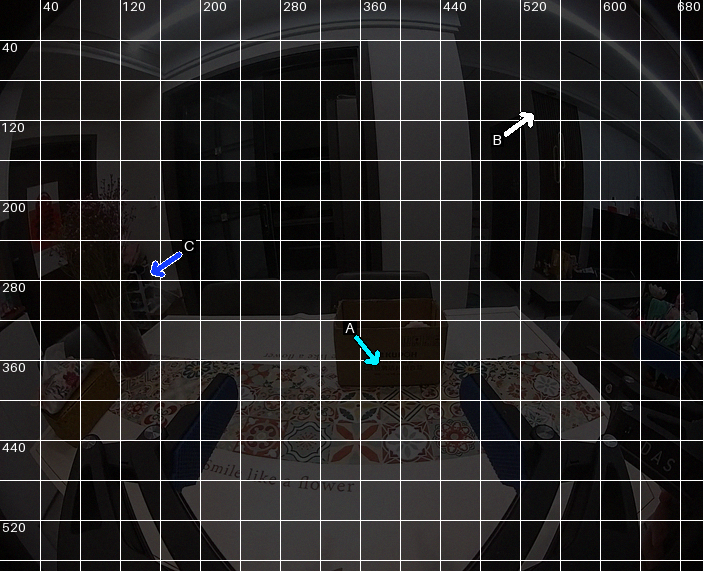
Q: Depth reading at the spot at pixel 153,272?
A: 179.1 cm or so.
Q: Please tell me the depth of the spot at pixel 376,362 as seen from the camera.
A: Roughly 54.1 cm from the viewpoint.
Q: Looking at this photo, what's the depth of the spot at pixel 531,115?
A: About 176.2 cm from the camera.
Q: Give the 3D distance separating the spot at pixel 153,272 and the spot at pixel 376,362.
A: About 210.7 cm, straight-line.
